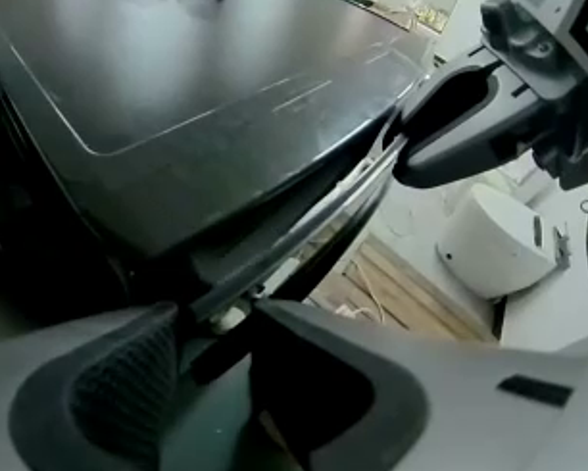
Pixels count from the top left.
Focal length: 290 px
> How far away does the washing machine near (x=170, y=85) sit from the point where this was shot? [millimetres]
139 millimetres
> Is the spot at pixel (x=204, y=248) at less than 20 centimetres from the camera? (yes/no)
yes
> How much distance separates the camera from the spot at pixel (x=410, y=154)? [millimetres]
188 millimetres
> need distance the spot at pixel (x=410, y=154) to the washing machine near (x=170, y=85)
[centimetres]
15.8 centimetres
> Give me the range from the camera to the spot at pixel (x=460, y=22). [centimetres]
409.8 centimetres
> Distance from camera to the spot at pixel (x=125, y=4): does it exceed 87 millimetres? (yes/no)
yes
